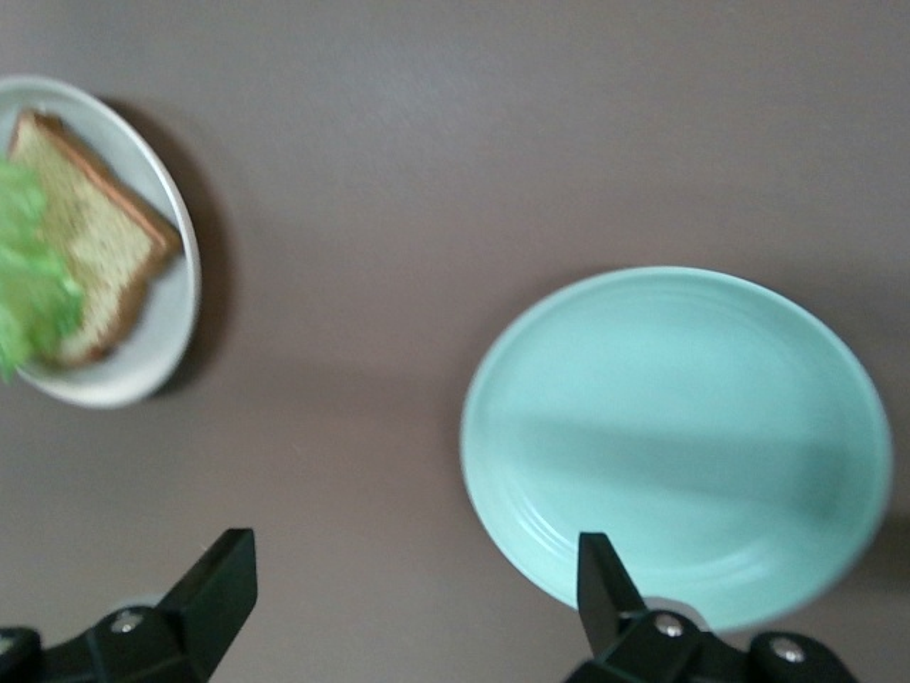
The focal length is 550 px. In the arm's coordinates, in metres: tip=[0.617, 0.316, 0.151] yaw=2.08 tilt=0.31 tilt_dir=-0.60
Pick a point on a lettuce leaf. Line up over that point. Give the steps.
Lettuce leaf: at (39, 290)
Spot straight below the gripper: (507, 392)
Error right in the image ≈ -0.287 m
Error up in the image ≈ 0.049 m
Image right, in the arm's axes = (cos(yaw), sin(yaw)) = (cos(2.08), sin(2.08)) = (-0.487, 0.873)
Image up, in the arm's axes = (-sin(yaw), cos(yaw)) = (-0.873, -0.487)
Move = error right × image right + error up × image up = -0.287 × (-0.487, 0.873) + 0.049 × (-0.873, -0.487) = (0.097, -0.274) m
Target = tip + move = (0.617, 0.316) + (0.097, -0.274) = (0.714, 0.042) m
Distance to move = √(0.097² + (-0.274)²) = 0.291 m
Already lined up (within 0.02 m)? 0.291 ≥ 0.02, so no
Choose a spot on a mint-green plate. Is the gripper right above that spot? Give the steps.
Mint-green plate: at (674, 411)
Spot straight below the gripper: (507, 392)
Error right in the image ≈ 0.086 m
Error up in the image ≈ -0.009 m
Image right, in the arm's axes = (cos(yaw), sin(yaw)) = (cos(2.08), sin(2.08)) = (-0.487, 0.873)
Image up, in the arm's axes = (-sin(yaw), cos(yaw)) = (-0.873, -0.487)
Move = error right × image right + error up × image up = 0.086 × (-0.487, 0.873) + (-0.009) × (-0.873, -0.487) = (-0.034, 0.079) m
Target = tip + move = (0.617, 0.316) + (-0.034, 0.079) = (0.583, 0.395) m
Distance to move = √((-0.034)² + 0.079²) = 0.086 m
Lined up (within 0.02 m)? 0.086 ≥ 0.02, so no
